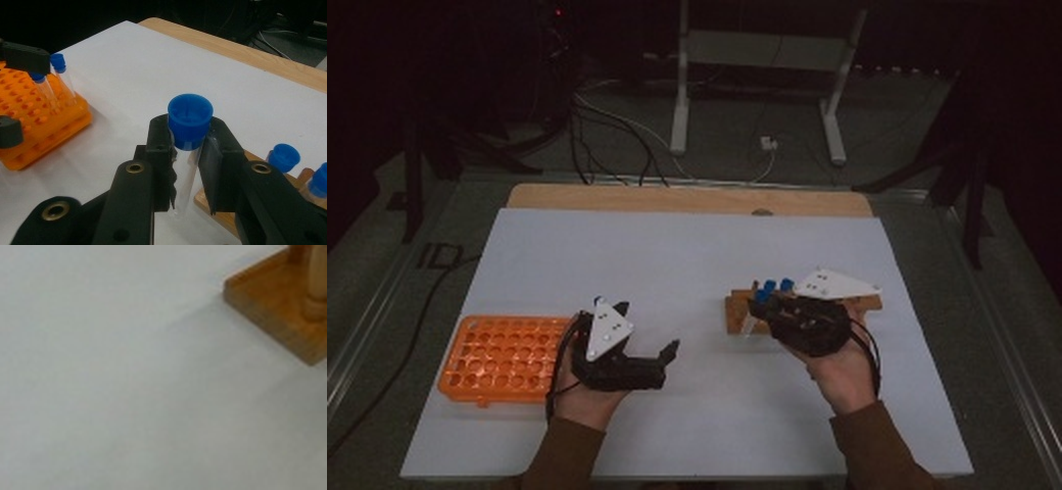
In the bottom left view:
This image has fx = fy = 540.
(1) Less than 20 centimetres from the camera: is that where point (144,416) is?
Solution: no
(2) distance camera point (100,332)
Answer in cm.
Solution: 29.1
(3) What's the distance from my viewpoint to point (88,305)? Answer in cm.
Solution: 30.7
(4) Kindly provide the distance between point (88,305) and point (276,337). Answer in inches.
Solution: 4.2
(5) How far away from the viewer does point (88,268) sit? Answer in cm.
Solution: 33.0
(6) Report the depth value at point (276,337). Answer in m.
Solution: 0.284
